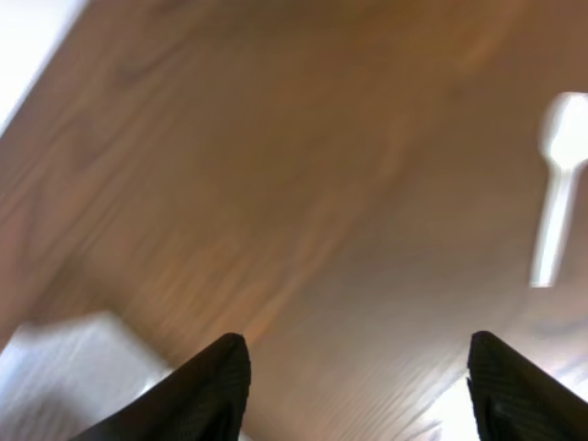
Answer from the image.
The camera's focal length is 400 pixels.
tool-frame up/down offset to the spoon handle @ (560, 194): Down by 5.1 cm
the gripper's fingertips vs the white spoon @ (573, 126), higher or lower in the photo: Lower
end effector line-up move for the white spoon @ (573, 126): Right by 18.7 cm, up by 0.3 cm
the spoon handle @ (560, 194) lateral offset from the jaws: Right by 17.8 cm
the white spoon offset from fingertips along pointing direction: 26.8 cm
